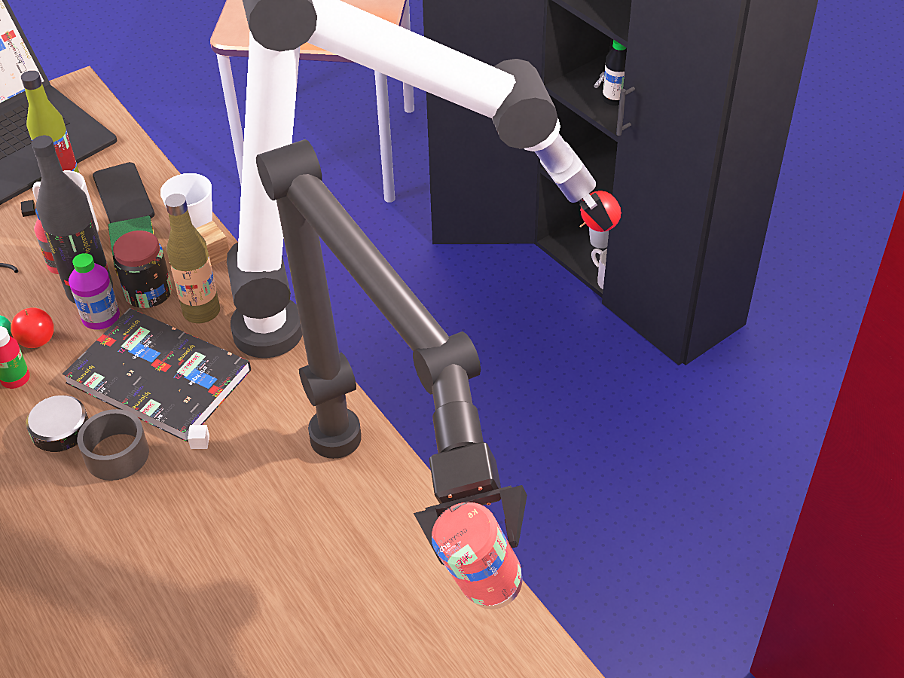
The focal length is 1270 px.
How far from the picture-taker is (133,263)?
1.946 meters

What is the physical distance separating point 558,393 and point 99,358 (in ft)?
3.962

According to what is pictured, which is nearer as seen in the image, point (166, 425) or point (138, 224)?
point (166, 425)

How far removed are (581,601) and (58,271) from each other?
1178 mm

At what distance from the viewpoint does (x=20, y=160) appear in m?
2.262

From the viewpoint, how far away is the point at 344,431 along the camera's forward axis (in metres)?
1.799

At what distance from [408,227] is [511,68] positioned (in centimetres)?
152.8

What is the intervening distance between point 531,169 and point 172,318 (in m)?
1.229

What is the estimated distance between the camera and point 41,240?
6.656 feet

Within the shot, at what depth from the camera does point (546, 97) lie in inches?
66.31

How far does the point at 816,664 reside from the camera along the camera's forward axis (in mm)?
2150

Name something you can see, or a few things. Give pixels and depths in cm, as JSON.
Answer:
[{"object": "jar", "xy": [477, 555], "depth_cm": 126.8}]

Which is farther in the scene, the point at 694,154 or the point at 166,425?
the point at 694,154

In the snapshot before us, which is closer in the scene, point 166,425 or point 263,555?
point 263,555

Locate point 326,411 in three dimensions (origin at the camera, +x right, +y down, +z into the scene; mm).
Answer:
(-174, 101, 1755)

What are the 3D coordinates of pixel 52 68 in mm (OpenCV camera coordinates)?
(-1175, -796, 3721)

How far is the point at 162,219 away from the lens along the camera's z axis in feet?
7.105

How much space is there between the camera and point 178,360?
1.917 m
